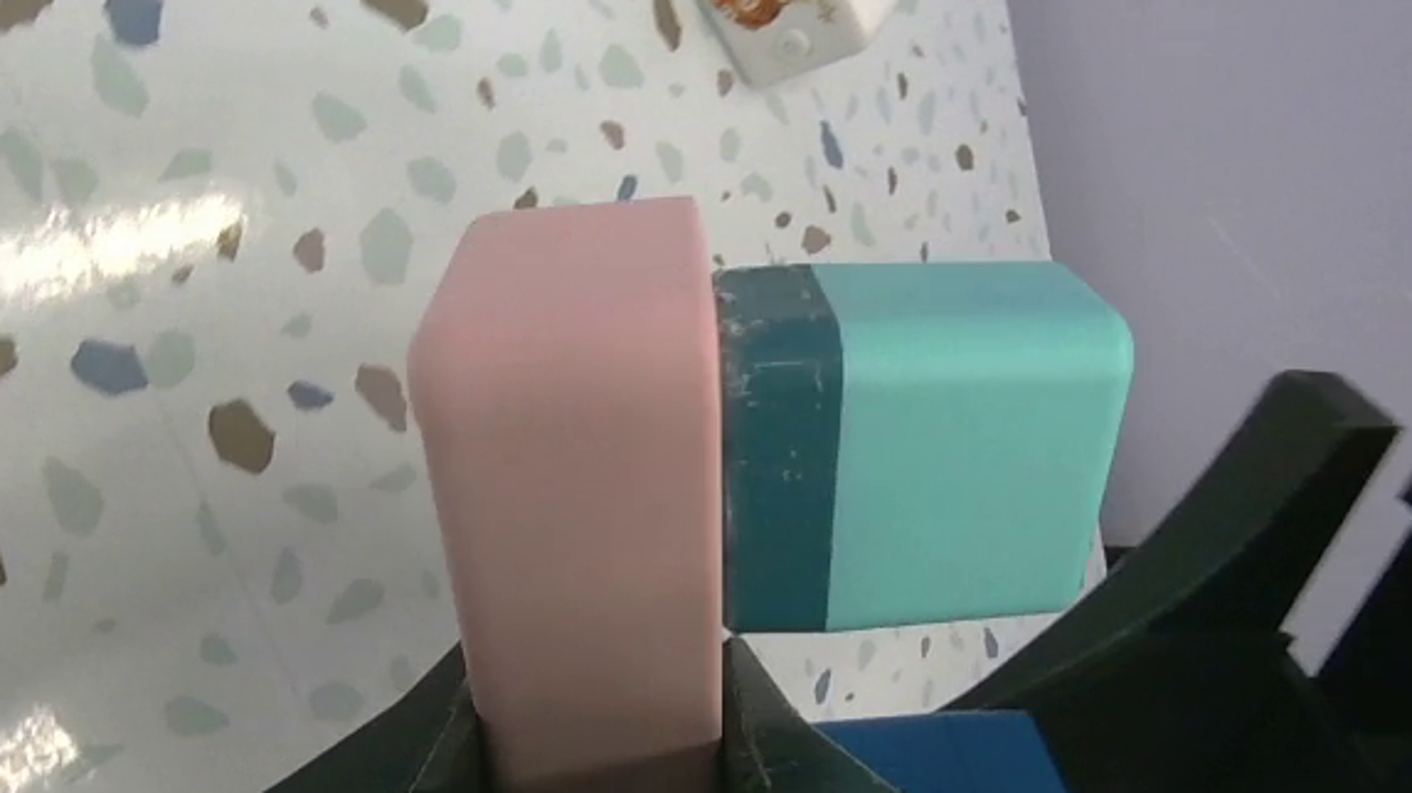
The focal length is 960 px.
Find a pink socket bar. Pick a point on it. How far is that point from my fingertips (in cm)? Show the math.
Where the fingertips would meet: pixel (615, 646), depth ≈ 14.8 cm
Pink socket bar: pixel (570, 481), depth ≈ 8.5 cm
Ahead = object depth - fingertip depth = 8.5 - 14.8 = -6.3 cm
Right of the fingertips ≈ 0.0 cm
Down from the fingertips ≈ -2.5 cm
Straight-line distance = √(ahead² + right² + down²) = √((-6.3)² + 0.0² + (-2.5)²) = 6.8 cm
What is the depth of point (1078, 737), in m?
0.177
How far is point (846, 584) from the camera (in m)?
0.116
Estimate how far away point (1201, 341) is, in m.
0.582
